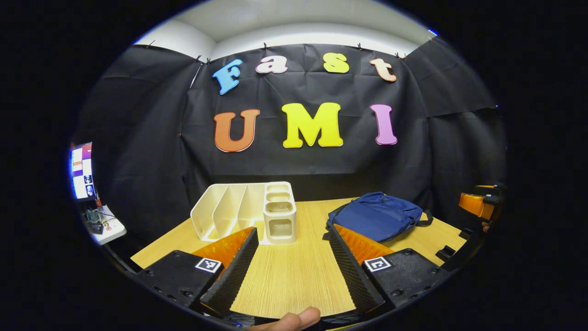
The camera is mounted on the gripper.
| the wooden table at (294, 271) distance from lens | 10.5 inches |
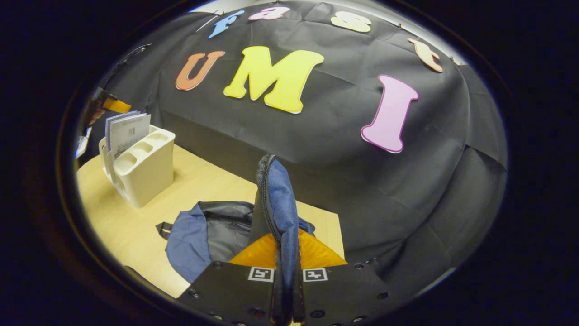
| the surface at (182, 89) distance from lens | 20.4 inches |
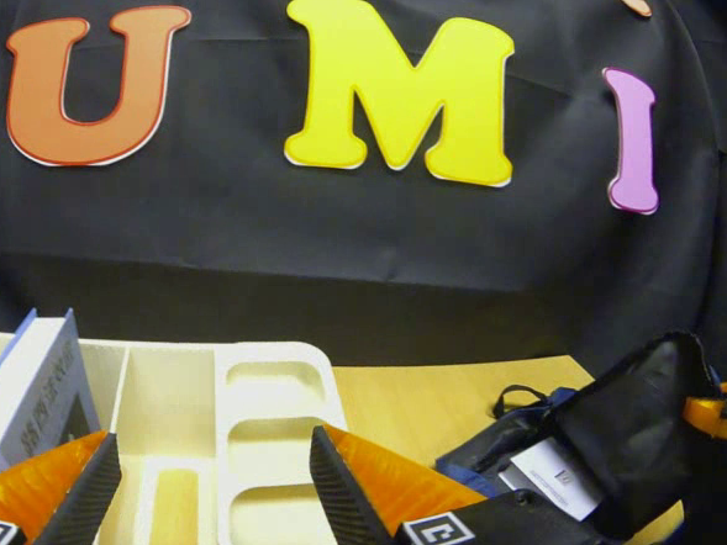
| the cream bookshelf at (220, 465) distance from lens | 8.7 inches |
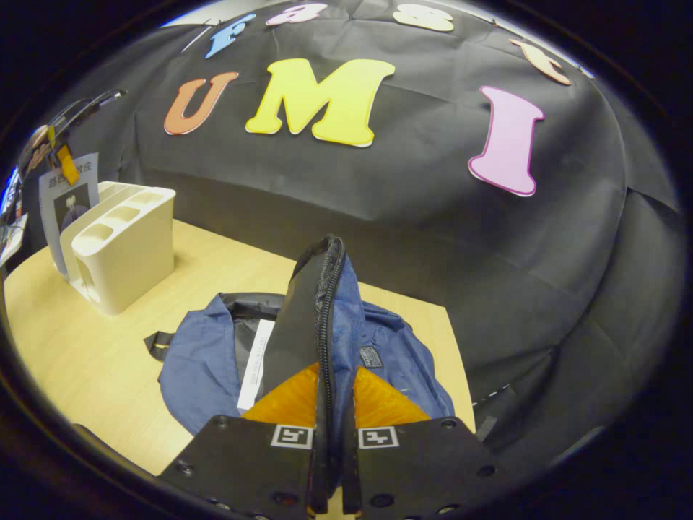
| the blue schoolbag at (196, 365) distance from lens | 9.1 inches |
